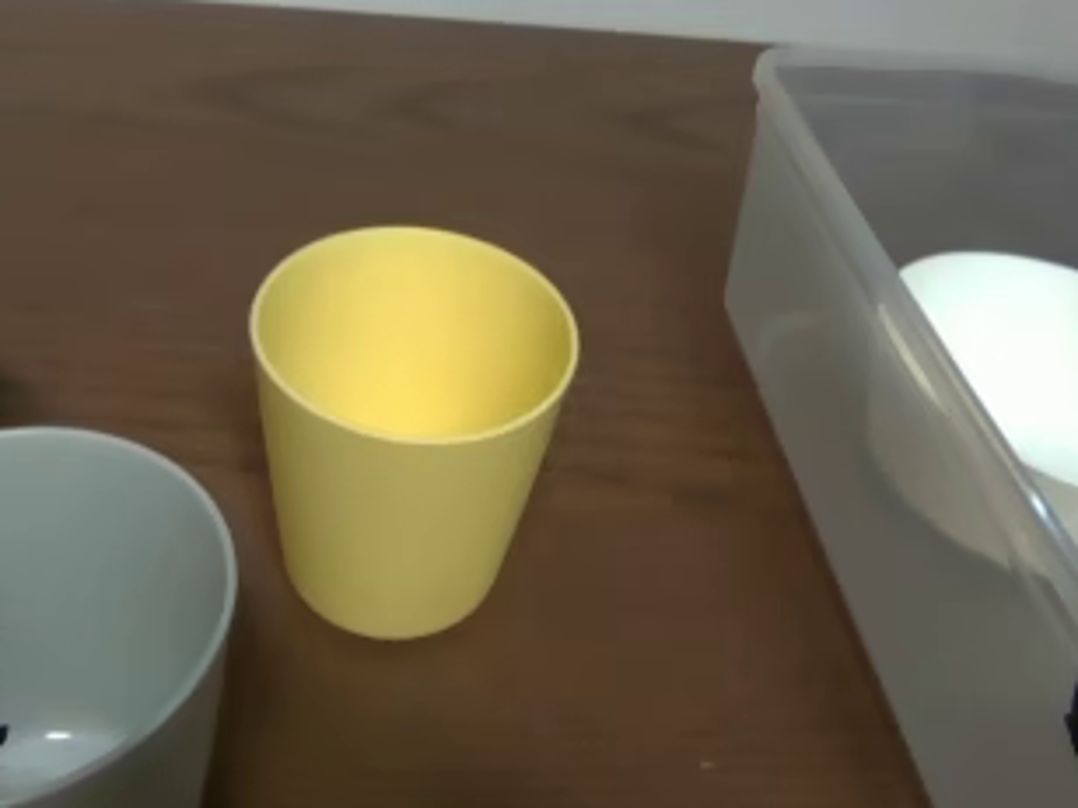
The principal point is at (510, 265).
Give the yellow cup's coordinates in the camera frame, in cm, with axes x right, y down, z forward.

[-2.6, 1.8, 30.2]

